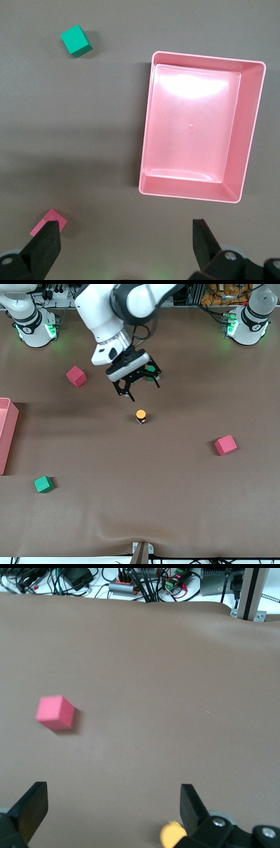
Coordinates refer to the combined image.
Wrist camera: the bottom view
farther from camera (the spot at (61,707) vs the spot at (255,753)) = The spot at (61,707).
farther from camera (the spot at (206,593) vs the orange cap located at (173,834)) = The spot at (206,593).
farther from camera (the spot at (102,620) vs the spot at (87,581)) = The spot at (87,581).
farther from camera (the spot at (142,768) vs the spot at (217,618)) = The spot at (217,618).
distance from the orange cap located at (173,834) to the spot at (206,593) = 23.8 inches.
